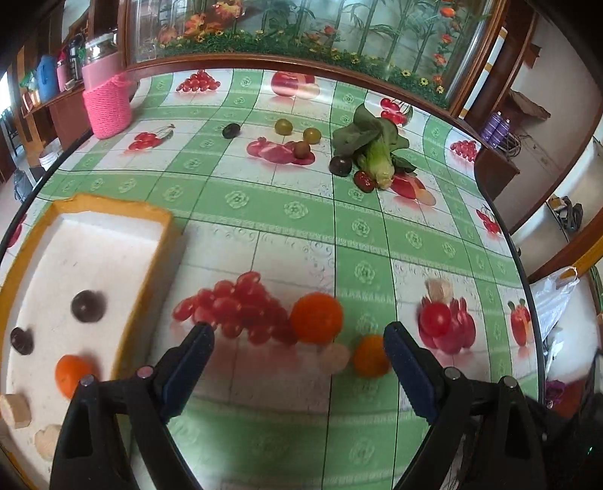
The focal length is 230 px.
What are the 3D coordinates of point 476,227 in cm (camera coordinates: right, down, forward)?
(28.7, -5.1, 28.6)

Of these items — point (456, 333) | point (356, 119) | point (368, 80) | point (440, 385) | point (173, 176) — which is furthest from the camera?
point (368, 80)

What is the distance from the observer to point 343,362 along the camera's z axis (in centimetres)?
13.9

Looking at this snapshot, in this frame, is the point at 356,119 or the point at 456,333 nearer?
the point at 456,333

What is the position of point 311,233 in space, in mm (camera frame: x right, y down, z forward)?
(13, -24, 207)

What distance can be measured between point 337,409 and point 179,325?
124 mm

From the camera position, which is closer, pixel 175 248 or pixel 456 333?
pixel 175 248

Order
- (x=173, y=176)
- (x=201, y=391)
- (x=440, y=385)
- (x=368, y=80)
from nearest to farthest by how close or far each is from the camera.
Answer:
(x=440, y=385) → (x=201, y=391) → (x=173, y=176) → (x=368, y=80)

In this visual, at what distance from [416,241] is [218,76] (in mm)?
434

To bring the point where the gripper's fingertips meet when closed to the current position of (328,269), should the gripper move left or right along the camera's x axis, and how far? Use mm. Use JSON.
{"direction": "right", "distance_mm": 26}

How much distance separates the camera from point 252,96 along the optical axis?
334 mm

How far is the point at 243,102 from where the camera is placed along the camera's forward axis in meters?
0.33

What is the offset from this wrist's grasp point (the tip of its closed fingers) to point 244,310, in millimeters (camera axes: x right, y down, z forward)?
(-37, 1, 28)

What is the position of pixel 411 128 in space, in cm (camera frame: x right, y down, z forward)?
(22.1, -25.4, 35.7)

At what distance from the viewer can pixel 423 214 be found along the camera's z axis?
0.26 m

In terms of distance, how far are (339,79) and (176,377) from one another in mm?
1122

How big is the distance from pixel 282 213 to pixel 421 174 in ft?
0.85

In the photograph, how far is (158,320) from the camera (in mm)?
135

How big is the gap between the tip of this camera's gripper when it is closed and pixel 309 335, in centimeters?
1.6

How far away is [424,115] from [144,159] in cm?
47.5

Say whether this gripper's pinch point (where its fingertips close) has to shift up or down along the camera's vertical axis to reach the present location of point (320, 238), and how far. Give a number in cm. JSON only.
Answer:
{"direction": "up", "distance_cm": 5.4}

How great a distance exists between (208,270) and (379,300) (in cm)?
14.0

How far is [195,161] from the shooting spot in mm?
232

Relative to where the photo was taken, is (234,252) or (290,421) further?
(234,252)

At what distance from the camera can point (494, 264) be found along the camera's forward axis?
0.25 meters

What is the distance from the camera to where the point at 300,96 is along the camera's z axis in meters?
0.34

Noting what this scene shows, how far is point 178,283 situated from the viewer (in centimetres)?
15.8
